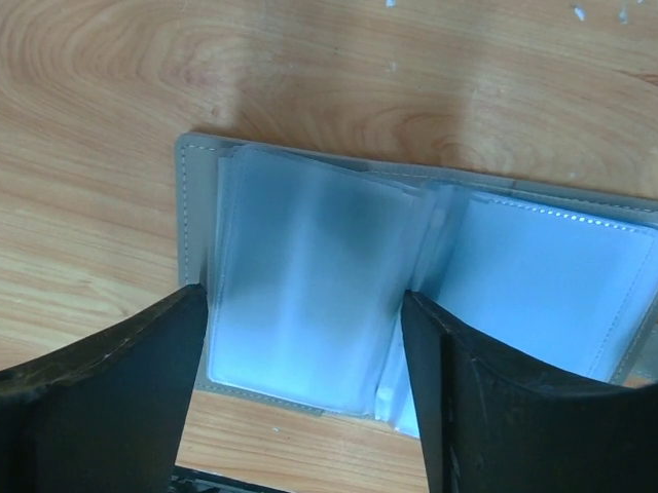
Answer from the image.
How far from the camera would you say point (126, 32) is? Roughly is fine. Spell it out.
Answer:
Twelve centimetres.
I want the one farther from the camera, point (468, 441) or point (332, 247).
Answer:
Point (332, 247).
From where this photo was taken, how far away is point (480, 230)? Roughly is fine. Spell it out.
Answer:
Thirteen centimetres.
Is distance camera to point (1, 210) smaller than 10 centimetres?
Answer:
No.
